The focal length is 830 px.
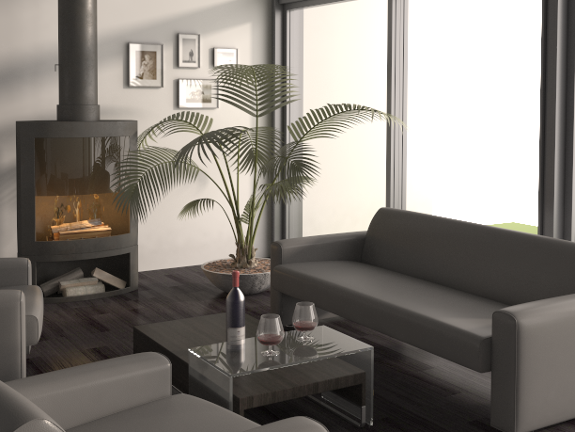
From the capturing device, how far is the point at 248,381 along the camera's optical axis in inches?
138

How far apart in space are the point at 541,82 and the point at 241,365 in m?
2.37

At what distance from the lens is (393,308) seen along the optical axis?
13.2 feet

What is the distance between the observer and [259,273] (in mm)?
5894

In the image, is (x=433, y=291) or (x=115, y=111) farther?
(x=115, y=111)

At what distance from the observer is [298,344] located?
3.66m

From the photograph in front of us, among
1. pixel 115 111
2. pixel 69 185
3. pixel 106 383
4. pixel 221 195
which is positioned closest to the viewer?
pixel 106 383

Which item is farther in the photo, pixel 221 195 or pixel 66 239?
pixel 221 195

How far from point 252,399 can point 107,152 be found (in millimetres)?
3004

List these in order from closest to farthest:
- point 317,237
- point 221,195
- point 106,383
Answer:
point 106,383, point 317,237, point 221,195

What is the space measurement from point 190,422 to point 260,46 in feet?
16.3

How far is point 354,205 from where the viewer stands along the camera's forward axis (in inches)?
310

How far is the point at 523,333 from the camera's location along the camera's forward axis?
341 cm

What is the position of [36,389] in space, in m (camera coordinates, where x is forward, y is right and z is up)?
(2.61, -0.75, -0.51)

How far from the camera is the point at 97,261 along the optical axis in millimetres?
6337

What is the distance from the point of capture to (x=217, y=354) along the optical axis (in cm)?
354

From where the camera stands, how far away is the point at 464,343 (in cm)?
358

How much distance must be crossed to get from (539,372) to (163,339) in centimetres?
176

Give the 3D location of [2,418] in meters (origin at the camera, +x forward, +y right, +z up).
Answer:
(1.94, -0.63, -0.44)

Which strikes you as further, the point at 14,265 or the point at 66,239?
the point at 66,239

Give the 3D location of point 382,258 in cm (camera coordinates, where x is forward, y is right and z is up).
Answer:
(515, 59, -26)

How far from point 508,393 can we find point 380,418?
605 mm

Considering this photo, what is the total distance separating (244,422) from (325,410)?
128 cm
